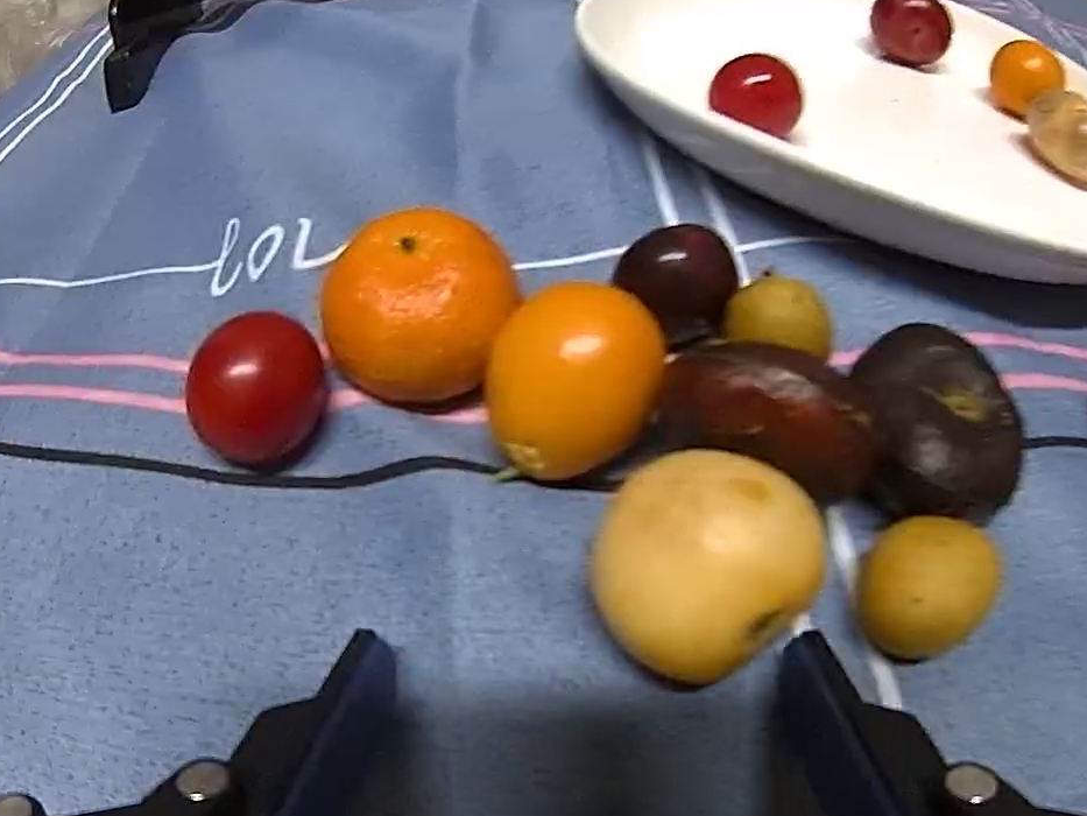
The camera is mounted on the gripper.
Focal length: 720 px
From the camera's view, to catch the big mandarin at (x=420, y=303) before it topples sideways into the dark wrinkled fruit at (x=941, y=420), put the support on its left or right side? Right
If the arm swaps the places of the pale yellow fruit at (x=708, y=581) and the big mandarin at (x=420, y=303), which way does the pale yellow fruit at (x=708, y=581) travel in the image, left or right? Left
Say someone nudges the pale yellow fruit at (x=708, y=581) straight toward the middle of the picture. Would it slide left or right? Left
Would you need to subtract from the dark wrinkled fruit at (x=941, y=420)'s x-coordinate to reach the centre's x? Yes
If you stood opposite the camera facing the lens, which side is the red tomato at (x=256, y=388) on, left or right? Right
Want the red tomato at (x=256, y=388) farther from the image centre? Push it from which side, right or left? Right
